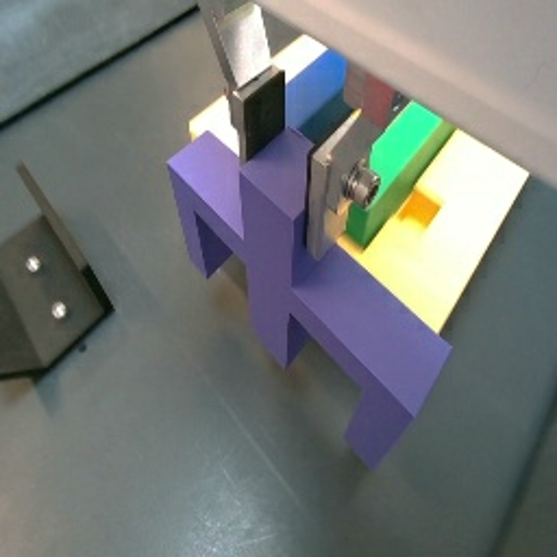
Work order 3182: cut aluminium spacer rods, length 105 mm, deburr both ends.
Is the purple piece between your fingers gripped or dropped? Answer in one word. Gripped
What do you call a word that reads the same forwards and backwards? A palindrome
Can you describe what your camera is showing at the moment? My gripper's metal fingers are around the upright middle part of a purple piece with several prongs, above a dark grey surface. Behind it are a yellow base and blue and green blocks. A black angled bracket with two screws sits off to the left.
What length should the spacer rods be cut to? 105 mm
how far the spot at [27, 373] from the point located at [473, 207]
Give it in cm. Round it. ~33 centimetres
